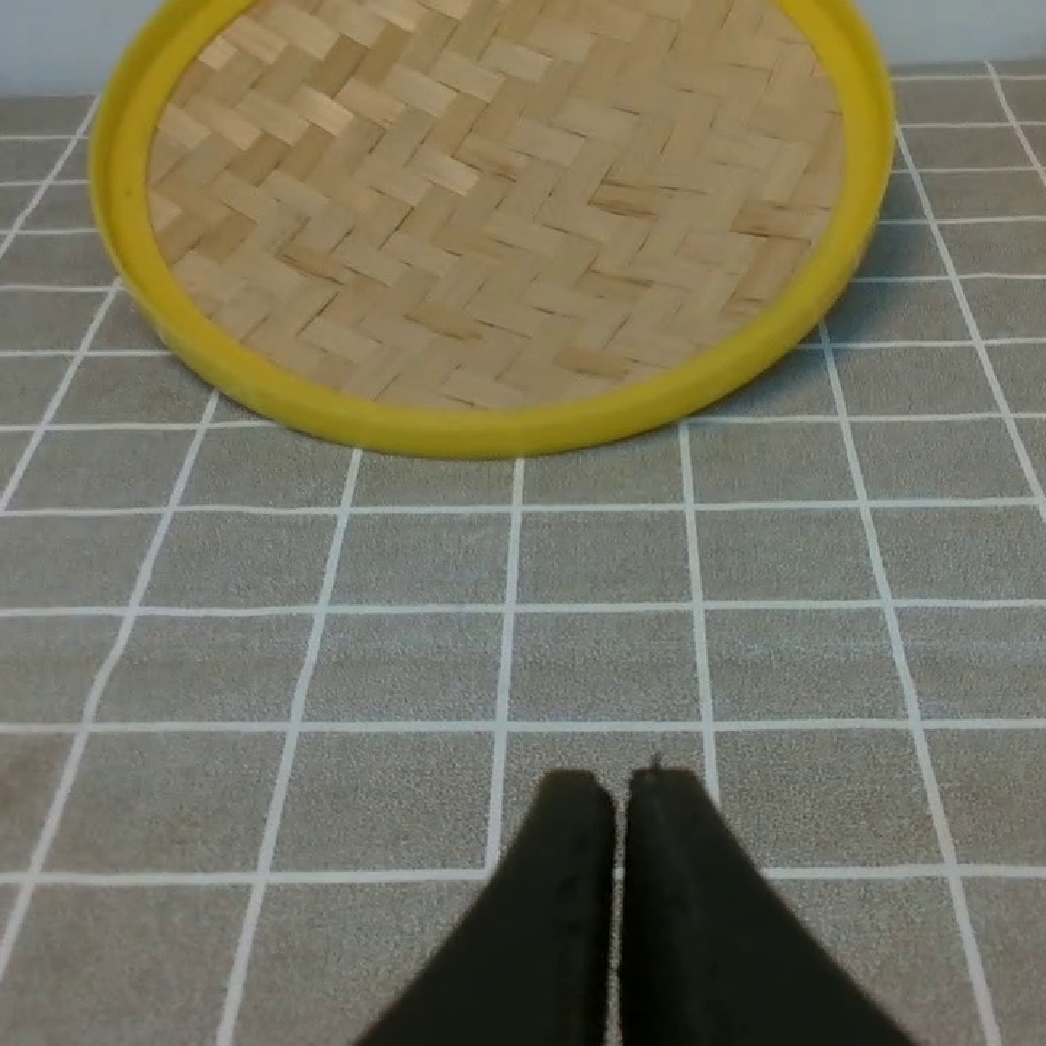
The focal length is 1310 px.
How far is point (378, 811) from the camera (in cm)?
28.0
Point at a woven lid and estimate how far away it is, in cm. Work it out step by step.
Pixel: (490, 205)
Opposite edges: (100, 229), (872, 229)
Size in pixels = 872 - 100 = 772 px
Real size ≈ 23.6 cm
Depth = focal length · real size / size in pixels = 1310 · 23.6 / 772 = 40.0 cm
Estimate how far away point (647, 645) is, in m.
0.315
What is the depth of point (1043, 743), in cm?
29.4
